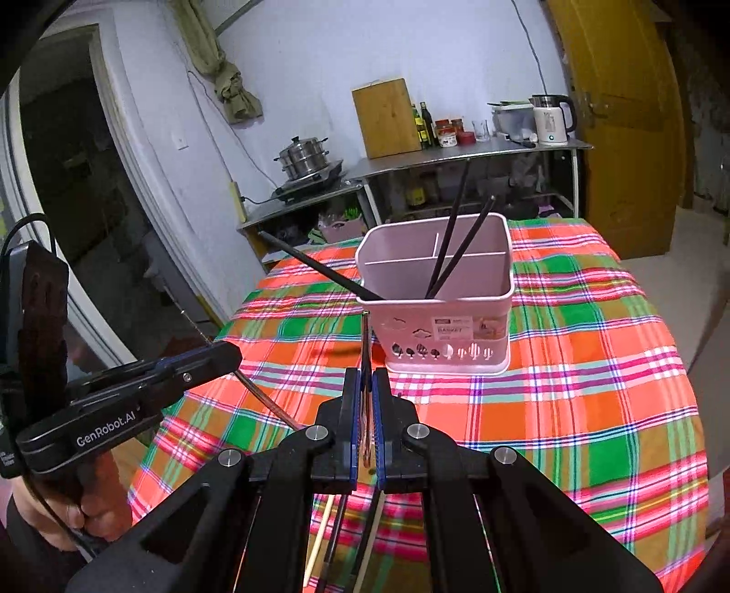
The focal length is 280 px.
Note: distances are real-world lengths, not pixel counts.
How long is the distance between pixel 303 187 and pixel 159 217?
740 mm

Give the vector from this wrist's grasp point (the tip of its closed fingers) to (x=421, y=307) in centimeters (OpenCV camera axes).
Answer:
(5.0, -3.5, 11.4)

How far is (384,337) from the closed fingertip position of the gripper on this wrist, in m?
0.17

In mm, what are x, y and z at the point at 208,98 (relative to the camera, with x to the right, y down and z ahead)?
(-881, -1185, 1085)

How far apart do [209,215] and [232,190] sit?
20.5 centimetres

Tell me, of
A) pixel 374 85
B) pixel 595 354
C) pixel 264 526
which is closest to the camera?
pixel 264 526

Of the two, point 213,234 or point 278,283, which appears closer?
point 278,283

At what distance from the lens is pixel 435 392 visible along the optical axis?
11.05 inches

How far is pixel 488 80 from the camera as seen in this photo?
40.67 inches

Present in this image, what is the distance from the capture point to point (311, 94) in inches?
50.56

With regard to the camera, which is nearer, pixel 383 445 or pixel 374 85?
pixel 383 445

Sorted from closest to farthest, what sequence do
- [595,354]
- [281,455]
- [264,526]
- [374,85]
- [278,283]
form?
1. [264,526]
2. [281,455]
3. [595,354]
4. [278,283]
5. [374,85]

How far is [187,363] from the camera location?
0.13 metres

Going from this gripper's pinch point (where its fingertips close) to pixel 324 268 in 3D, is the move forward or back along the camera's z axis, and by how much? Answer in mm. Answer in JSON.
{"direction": "forward", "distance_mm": 131}

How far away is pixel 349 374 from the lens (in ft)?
0.37

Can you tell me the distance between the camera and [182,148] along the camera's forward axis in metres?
1.01

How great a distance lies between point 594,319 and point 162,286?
9.633 ft

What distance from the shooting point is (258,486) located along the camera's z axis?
63mm

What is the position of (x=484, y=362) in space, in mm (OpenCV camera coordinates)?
(128, 59, 272)

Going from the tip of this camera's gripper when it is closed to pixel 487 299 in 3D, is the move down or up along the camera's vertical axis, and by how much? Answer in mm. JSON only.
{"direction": "up", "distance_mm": 42}

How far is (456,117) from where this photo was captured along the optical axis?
1226 mm

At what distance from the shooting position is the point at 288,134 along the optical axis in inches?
57.87

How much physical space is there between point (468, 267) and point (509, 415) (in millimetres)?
149

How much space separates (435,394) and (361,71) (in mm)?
1651

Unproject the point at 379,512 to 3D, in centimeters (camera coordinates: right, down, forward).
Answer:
(1.5, 18.2, 19.9)

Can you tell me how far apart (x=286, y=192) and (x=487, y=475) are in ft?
4.65

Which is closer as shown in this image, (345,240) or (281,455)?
(281,455)
